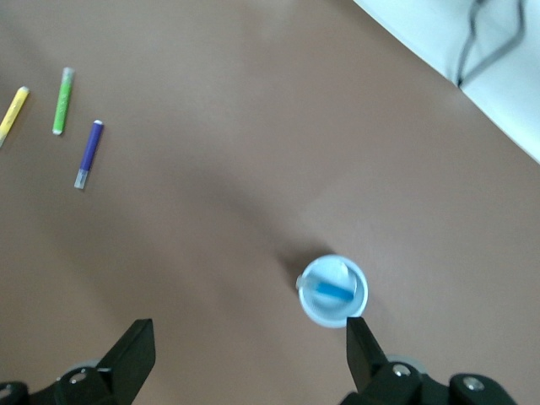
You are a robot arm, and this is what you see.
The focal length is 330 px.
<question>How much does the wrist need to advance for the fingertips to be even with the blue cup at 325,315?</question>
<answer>The blue cup at 325,315: 28.1 cm.</answer>
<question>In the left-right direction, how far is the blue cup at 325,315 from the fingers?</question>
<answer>Best guess: 8.8 cm right.</answer>
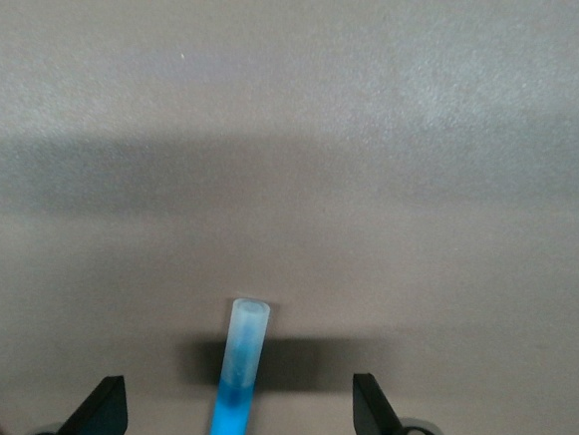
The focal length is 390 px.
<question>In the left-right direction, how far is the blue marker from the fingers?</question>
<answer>Best guess: 0.1 cm left.</answer>
